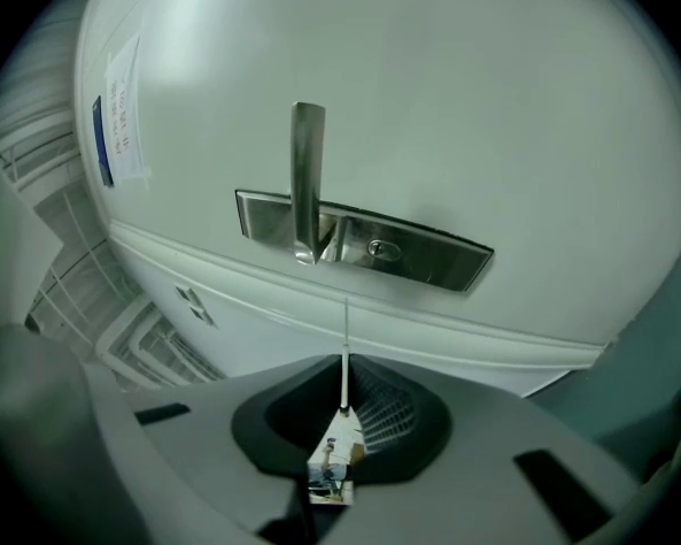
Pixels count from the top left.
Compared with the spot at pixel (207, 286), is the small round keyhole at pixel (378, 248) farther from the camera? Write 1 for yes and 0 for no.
0
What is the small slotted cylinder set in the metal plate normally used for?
Locking and unlocking the door
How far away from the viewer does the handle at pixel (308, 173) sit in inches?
The handle at pixel (308, 173) sits about 4.1in away.
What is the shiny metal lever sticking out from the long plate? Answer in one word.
Handle
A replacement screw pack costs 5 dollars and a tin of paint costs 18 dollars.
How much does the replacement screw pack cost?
The replacement screw pack costs 5 dollars.
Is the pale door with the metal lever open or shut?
The door looks shut.
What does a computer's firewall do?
A firewall monitors network traffic and blocks connections that aren't allowed.
